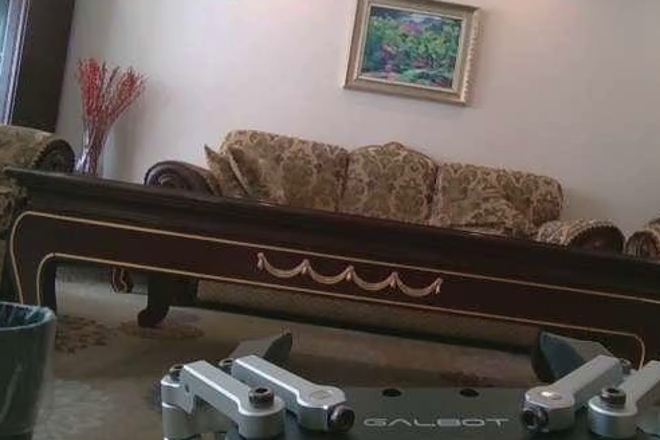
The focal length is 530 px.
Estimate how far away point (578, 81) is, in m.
3.391
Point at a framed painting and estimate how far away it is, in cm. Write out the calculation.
Position in the image: (412, 43)
Edges: (351, 38), (472, 56)
Span in pixels = sqrt((472 - 351)^2 + (56 - 38)^2) = 122 px
True span: about 78.4 cm
Distance from the camera = focal length * true span / span in pixels = 530 * 78.4 / 122 = 340.6 cm
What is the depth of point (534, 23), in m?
3.398
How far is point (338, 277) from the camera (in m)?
1.280
